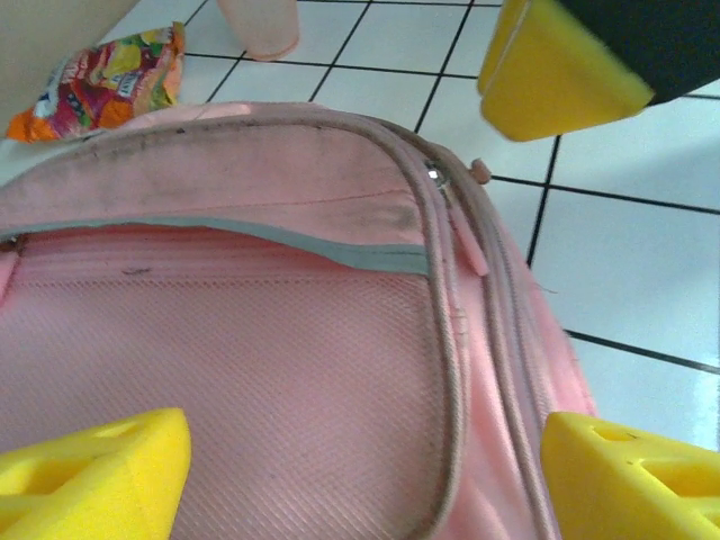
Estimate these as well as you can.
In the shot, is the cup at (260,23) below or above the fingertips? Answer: The cup at (260,23) appears above the fingertips in the shot.
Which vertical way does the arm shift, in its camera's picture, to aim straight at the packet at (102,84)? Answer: Go up to aim at the packet at (102,84).
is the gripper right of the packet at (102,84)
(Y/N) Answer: Y.
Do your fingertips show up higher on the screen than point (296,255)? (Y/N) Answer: N.
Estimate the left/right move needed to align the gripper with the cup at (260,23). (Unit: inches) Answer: It comes to 3.5 in to the left.
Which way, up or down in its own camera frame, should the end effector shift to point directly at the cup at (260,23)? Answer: Go up to aim at the cup at (260,23).
